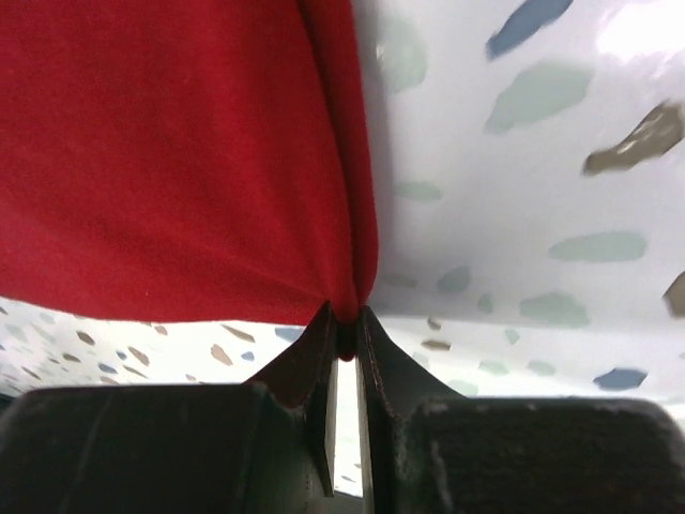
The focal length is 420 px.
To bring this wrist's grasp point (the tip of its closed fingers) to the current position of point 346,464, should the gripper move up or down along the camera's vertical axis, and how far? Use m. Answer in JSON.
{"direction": "down", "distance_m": 0.116}

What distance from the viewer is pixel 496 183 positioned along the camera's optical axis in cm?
10.0

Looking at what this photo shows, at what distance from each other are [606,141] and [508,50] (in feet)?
0.092

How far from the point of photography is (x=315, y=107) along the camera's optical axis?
9.6cm

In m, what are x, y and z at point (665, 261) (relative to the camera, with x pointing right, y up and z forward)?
(0.077, 0.000, 0.102)

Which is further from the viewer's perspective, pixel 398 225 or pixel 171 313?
pixel 171 313

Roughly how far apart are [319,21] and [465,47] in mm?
30

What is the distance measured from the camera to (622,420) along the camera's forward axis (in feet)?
0.105

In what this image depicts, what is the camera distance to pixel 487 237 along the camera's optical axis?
0.369 feet

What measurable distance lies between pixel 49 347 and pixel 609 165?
0.351 m

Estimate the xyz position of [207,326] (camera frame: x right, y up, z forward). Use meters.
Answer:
(-0.068, -0.029, 0.198)

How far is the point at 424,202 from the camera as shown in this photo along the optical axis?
111 mm

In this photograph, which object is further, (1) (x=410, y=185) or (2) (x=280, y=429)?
(1) (x=410, y=185)

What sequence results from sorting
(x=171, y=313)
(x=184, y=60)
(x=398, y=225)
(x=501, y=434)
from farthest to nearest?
1. (x=171, y=313)
2. (x=398, y=225)
3. (x=184, y=60)
4. (x=501, y=434)

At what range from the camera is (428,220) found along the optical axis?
0.114 meters

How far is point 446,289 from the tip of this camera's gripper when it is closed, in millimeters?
37

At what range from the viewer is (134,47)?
9.8cm

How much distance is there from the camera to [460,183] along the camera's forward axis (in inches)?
4.06

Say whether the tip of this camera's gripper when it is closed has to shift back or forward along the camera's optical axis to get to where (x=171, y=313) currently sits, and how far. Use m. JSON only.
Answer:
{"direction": "forward", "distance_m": 0.026}

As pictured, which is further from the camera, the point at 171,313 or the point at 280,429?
the point at 171,313

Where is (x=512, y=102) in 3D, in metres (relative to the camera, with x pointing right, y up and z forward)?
(0.033, 0.033, 0.086)

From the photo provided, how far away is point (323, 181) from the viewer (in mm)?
107

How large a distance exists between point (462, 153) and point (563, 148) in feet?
0.069

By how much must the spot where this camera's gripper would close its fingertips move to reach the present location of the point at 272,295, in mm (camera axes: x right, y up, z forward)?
(-26, 7, 0)

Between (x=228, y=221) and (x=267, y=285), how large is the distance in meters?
0.029

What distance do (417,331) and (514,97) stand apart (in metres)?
0.089

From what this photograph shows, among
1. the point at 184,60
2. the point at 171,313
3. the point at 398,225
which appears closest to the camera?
the point at 184,60
